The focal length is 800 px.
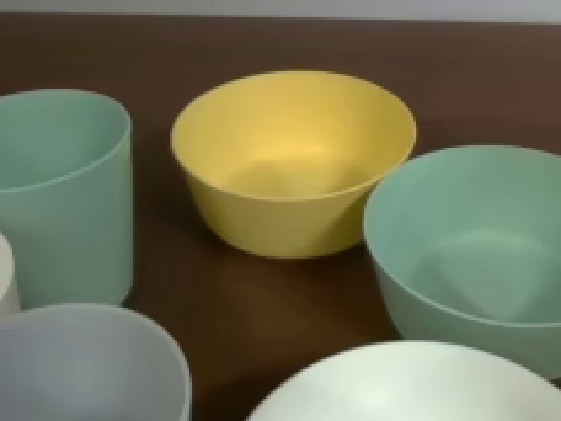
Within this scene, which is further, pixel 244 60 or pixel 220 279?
pixel 244 60

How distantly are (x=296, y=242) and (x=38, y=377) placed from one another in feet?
0.445

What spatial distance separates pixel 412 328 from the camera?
31.2 centimetres

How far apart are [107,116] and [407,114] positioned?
0.149m

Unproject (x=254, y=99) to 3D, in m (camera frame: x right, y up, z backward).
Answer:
(-0.013, 0.060, -0.434)

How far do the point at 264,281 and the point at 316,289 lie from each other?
2.5 cm

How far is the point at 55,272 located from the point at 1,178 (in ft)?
0.181

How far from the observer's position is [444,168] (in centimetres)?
36.3

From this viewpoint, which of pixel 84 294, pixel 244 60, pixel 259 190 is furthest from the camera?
pixel 244 60

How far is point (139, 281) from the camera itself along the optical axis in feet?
1.260

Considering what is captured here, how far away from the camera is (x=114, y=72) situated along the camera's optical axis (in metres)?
0.559

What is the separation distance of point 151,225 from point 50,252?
0.093 m

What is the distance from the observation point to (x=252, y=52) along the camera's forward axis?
575 mm

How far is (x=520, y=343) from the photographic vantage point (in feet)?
0.926

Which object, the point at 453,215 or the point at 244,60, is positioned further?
the point at 244,60

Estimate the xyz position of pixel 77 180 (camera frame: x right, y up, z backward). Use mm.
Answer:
(-76, 12, -318)

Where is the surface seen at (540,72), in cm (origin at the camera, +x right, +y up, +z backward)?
(17.9, 9.5, -52.9)

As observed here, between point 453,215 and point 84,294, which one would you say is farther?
point 453,215

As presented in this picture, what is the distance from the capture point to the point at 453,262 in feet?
1.238

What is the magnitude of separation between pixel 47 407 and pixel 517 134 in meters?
0.312

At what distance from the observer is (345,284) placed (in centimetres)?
37.2

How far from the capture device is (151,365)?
250 mm

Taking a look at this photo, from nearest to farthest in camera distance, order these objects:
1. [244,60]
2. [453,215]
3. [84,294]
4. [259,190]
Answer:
[84,294] → [453,215] → [259,190] → [244,60]
